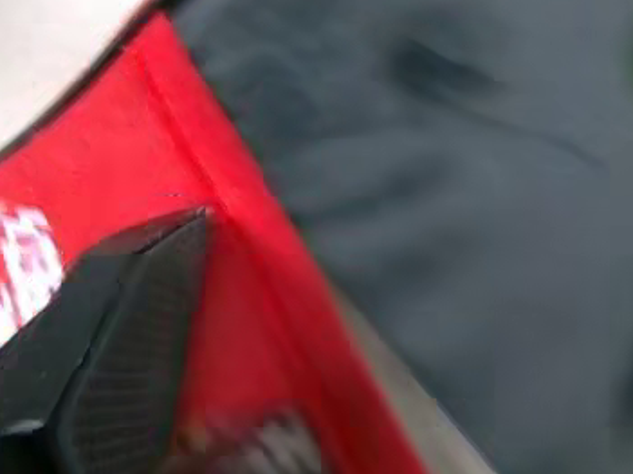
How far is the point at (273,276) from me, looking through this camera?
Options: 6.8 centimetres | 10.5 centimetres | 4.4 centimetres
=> 10.5 centimetres
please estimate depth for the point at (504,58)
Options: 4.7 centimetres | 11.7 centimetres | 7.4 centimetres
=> 11.7 centimetres
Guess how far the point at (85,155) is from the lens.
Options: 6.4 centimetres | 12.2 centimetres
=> 12.2 centimetres
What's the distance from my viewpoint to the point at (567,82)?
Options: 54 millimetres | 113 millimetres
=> 113 millimetres
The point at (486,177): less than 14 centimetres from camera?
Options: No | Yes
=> Yes
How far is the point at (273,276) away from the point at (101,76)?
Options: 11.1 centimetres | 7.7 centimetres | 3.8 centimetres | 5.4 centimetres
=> 5.4 centimetres
